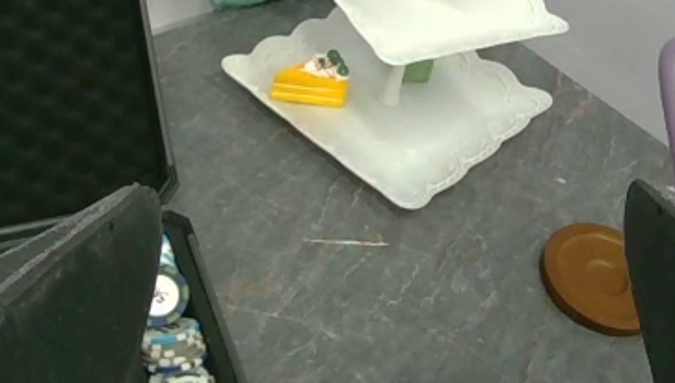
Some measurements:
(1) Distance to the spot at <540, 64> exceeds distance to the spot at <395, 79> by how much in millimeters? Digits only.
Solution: 136
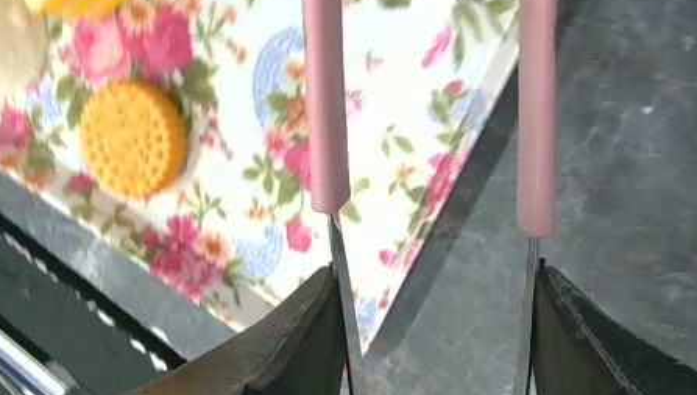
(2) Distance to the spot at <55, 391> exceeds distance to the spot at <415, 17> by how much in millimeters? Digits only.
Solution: 111
